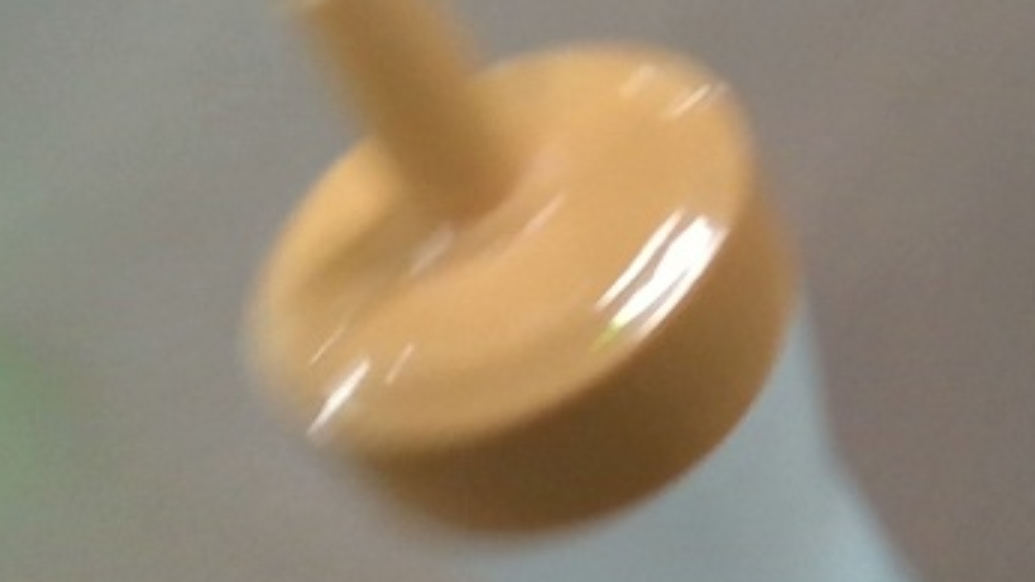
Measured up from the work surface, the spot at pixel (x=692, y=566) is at 12.5 centimeters.
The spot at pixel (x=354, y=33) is 18.2 centimeters above the work surface.
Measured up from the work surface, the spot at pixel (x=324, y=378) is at 16.0 centimeters.
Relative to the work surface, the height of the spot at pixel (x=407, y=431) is 15.8 centimeters.
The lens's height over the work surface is 23.0 centimeters.
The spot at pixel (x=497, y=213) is 16.2 centimeters above the work surface.
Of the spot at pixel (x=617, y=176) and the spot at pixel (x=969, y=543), the spot at pixel (x=617, y=176) is higher.
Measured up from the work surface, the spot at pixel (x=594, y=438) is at 15.3 centimeters.
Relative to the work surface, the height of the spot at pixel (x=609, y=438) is 15.2 centimeters.
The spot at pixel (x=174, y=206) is 0.0 centimeters above the work surface.
